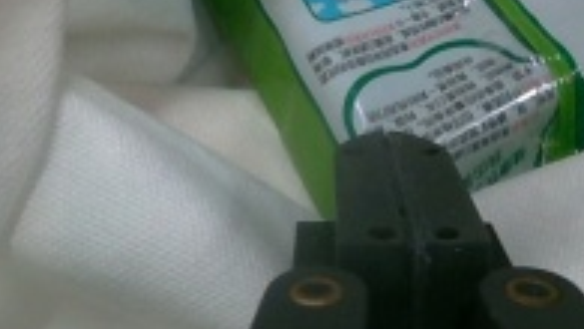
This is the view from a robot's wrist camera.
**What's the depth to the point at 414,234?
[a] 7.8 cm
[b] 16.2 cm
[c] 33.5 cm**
a

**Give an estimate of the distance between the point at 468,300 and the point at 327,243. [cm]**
2.0 cm.

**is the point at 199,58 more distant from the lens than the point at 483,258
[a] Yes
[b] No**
a

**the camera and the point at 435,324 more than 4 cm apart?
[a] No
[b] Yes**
b

